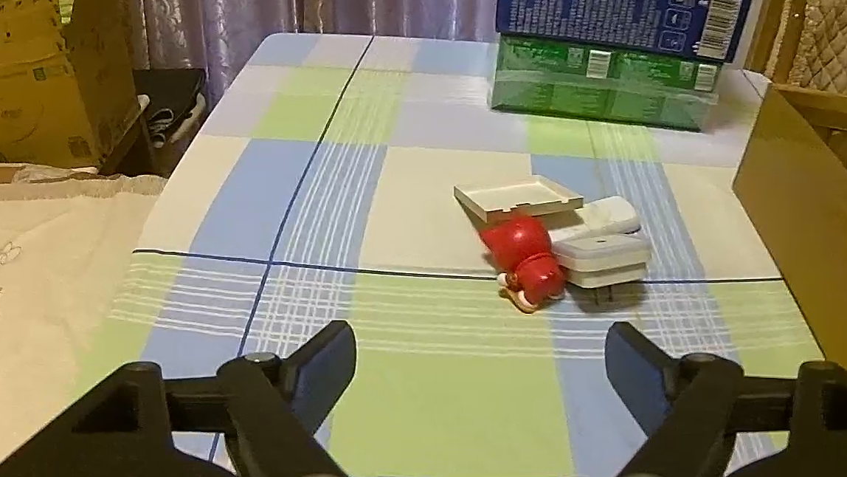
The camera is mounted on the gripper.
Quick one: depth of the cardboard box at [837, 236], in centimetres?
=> 37.1
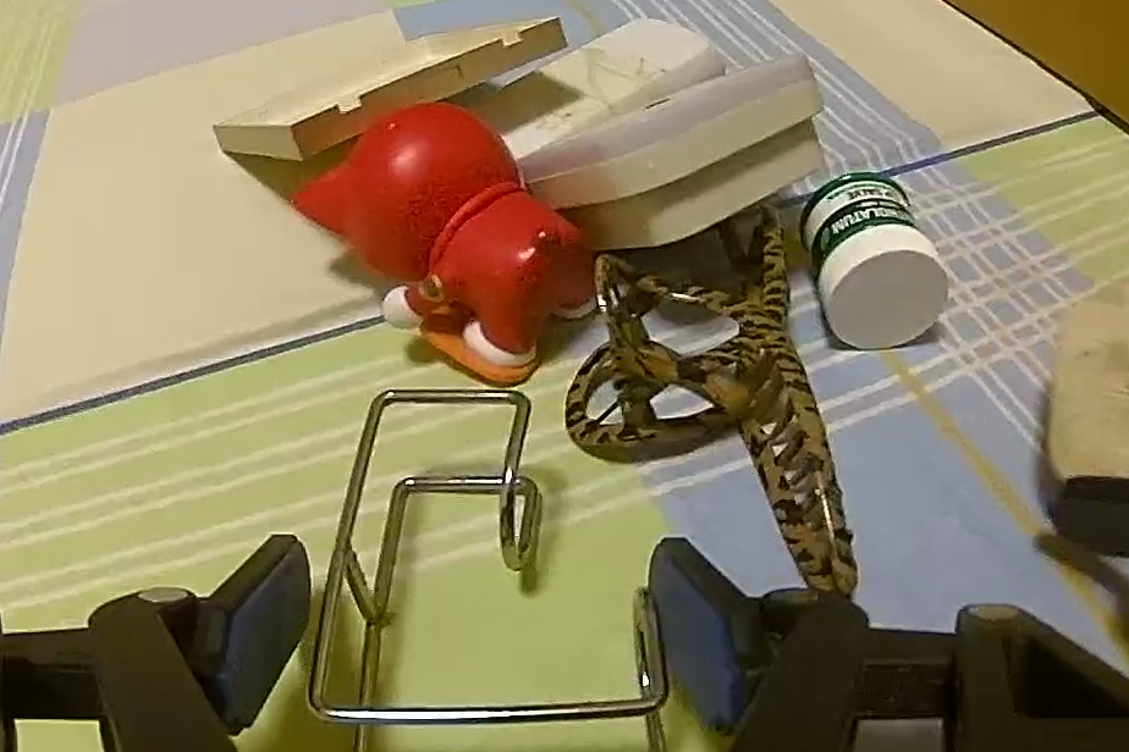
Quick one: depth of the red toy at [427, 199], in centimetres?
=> 20.7
